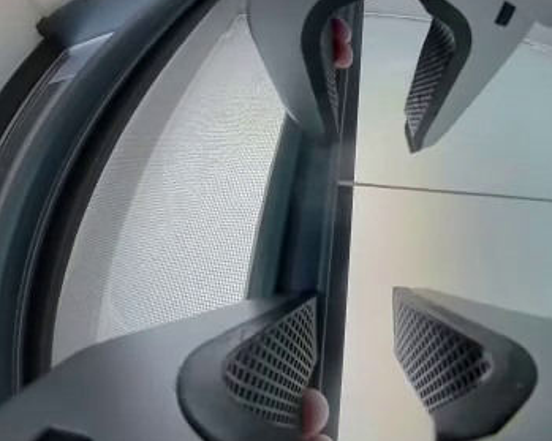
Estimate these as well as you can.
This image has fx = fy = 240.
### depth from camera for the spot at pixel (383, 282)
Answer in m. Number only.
0.16

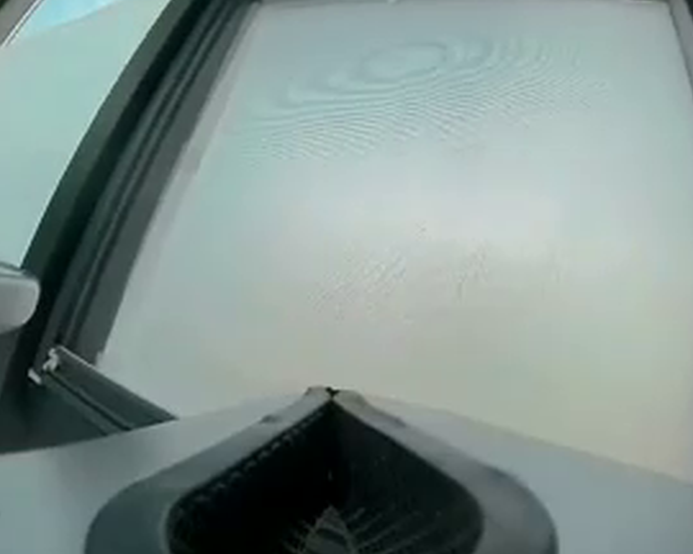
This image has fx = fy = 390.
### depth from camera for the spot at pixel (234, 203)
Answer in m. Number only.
0.53

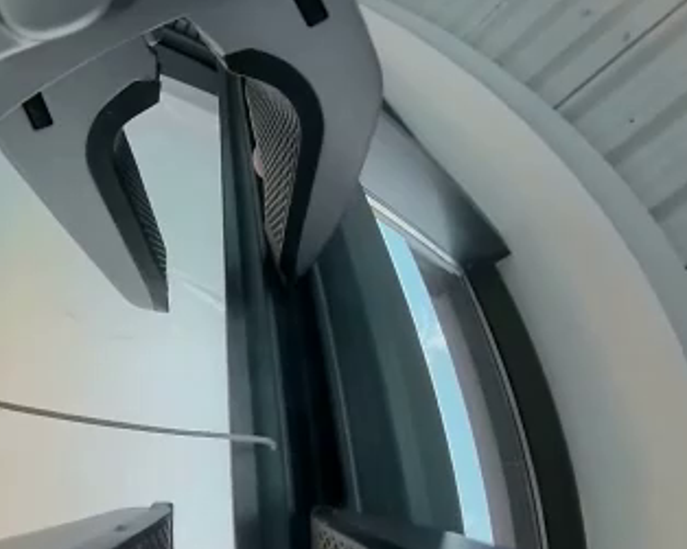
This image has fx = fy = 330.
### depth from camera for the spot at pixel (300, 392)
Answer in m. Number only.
0.11

